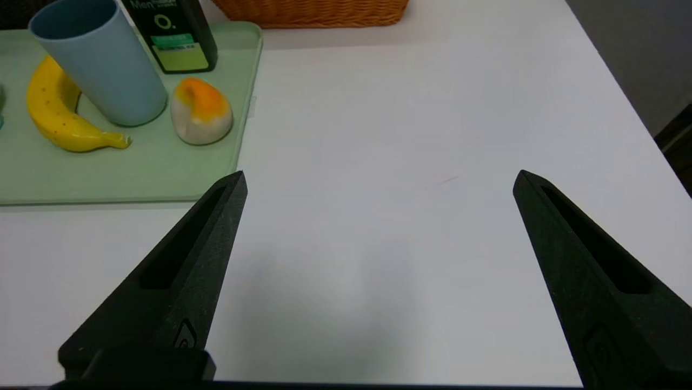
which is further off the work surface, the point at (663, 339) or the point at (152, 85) the point at (663, 339)
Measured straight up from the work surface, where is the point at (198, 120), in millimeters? 35 millimeters
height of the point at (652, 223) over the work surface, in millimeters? 0 millimeters
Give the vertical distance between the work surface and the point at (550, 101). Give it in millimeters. 0 millimeters
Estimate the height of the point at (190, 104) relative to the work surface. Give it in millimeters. 42 millimeters
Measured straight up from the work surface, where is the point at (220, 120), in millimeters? 29 millimeters
